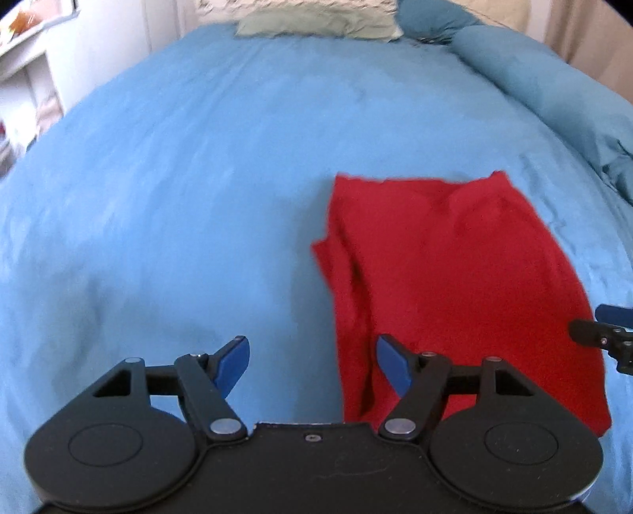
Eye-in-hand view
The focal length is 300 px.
Estimate the distance that separates the bed located at (178, 178) and the spot at (425, 217). Tell me briefly.
Answer: approx 0.248 m
Find which of the bed located at (178, 178) and the spot at (534, 217) lies farther from the camera. Answer in a sentence.
Answer: The bed located at (178, 178) sits farther back.
What's the camera depth reading for the spot at (323, 264)? Answer in a sentence.
Answer: The depth is 0.211 m.
Say whether the spot at (322, 356) is located less than 0.08 m from the camera that shot this.
Answer: No
Along the viewing direction, how far away is the spot at (425, 217)? Answer in a sentence.
Answer: The camera is 0.212 m from the spot at (425, 217).
If I'm looking through this camera, how far away is the spot at (465, 129)? Tell me briefly.
Answer: 0.390 m or so.
